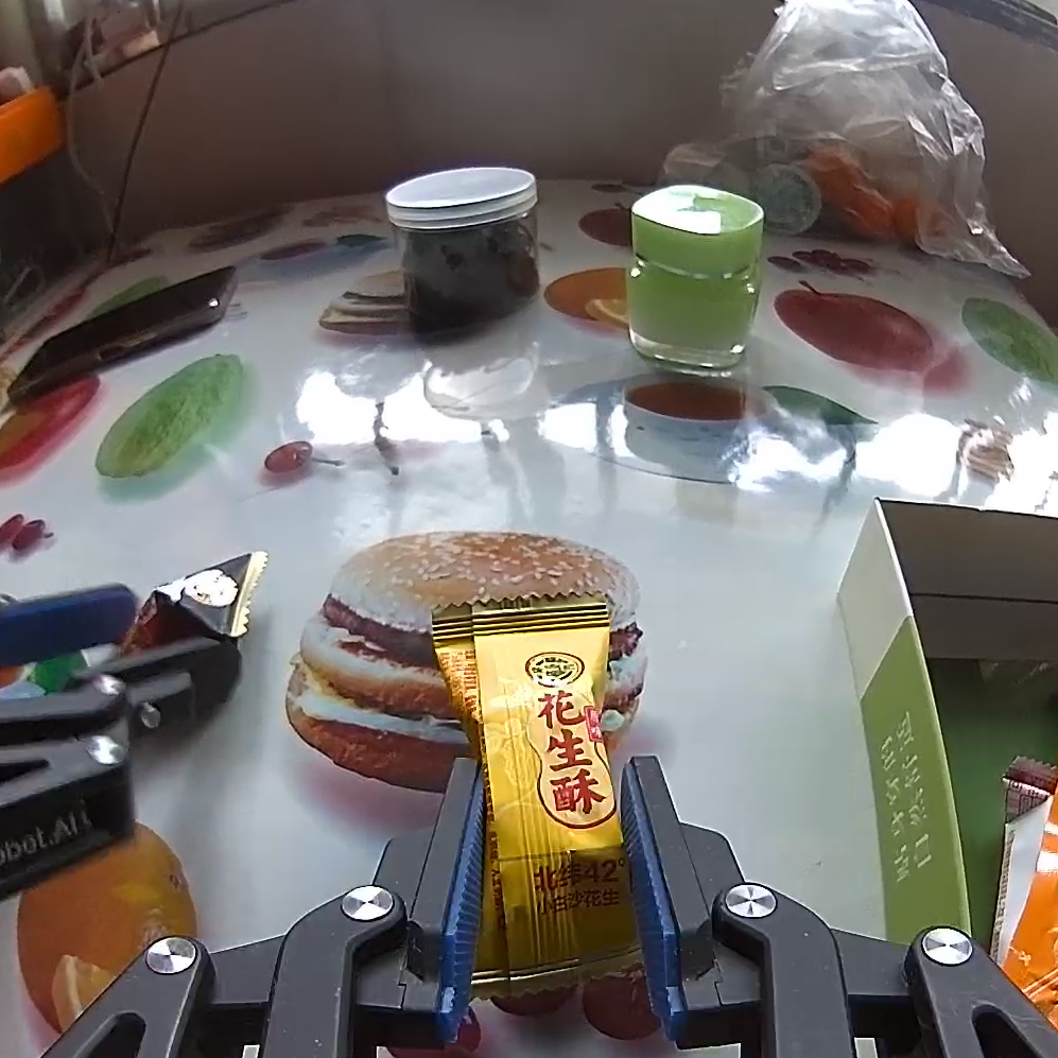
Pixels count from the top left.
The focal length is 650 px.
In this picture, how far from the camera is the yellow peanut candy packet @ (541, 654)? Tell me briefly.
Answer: About 5.2 inches from the camera.
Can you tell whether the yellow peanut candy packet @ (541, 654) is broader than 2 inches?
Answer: no
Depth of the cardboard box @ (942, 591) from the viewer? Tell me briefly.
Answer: Depth: 6.4 inches.
